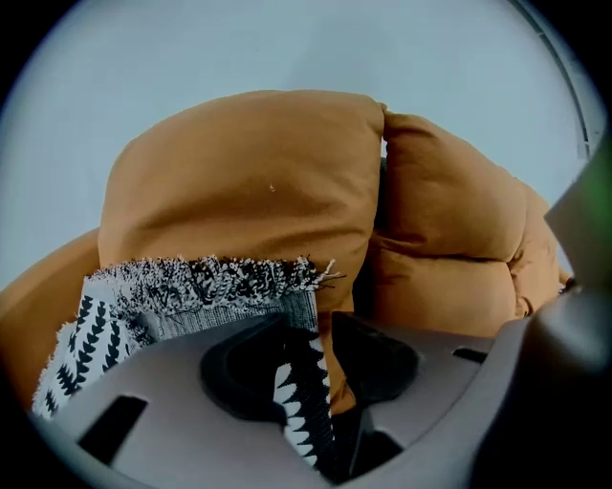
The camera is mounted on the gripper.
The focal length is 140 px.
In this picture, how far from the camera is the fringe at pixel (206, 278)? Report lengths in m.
about 0.077m
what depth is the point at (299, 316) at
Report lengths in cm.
about 9.3cm
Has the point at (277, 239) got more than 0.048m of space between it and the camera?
yes
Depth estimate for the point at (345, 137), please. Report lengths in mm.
about 95mm
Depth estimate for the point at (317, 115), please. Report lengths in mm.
about 90mm
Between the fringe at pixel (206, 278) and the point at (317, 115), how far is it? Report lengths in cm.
about 14.1cm
